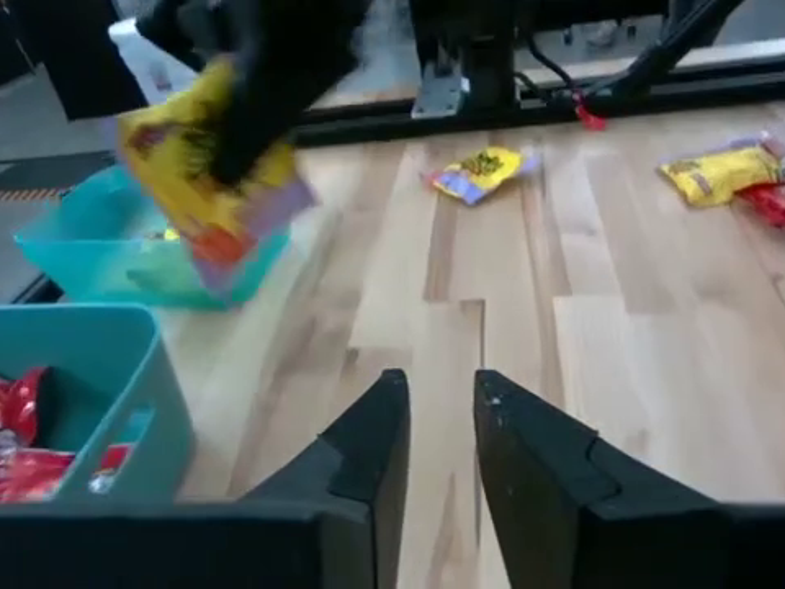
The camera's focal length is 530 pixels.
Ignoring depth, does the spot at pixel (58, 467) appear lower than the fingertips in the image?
yes
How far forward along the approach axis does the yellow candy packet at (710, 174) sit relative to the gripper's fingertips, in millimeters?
322
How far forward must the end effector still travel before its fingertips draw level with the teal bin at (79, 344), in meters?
0.175
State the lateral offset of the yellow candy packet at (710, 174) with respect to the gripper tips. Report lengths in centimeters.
23.5 to the right
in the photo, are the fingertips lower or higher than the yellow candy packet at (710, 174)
lower
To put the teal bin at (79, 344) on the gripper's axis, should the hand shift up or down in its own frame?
down
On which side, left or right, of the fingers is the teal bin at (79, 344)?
left
